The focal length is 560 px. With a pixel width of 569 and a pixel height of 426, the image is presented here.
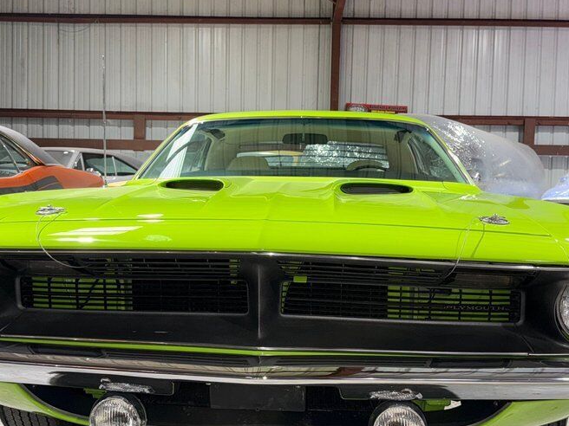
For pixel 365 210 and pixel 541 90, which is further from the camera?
pixel 541 90

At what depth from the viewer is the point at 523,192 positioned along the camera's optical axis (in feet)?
20.3

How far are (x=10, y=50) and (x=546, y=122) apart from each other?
437 inches

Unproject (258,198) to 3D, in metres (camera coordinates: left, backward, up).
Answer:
(0.07, -1.61, 0.04)

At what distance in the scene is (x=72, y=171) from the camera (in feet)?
15.8

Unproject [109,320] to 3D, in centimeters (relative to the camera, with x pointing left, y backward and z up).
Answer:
(44, -144, -27)

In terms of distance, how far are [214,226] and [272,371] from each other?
37 centimetres

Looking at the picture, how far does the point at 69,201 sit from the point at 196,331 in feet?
1.99

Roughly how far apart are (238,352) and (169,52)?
11.0 metres

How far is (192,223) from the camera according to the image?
1.38 metres

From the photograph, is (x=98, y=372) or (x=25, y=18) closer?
(x=98, y=372)

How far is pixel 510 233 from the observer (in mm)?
1361

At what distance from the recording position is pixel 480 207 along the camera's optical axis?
161cm

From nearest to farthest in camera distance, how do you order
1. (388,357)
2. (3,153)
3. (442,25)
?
(388,357)
(3,153)
(442,25)

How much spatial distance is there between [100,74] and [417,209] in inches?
442

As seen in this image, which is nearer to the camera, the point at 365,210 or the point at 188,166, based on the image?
the point at 365,210

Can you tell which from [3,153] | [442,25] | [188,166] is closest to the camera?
[188,166]

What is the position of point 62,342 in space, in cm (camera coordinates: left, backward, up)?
(55, -140, -32)

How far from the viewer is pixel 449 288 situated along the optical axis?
4.52ft

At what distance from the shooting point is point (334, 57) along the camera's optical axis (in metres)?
10.9

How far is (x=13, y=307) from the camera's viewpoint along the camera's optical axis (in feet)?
4.95

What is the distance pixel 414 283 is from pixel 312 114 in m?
1.41

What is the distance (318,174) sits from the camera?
7.71 ft
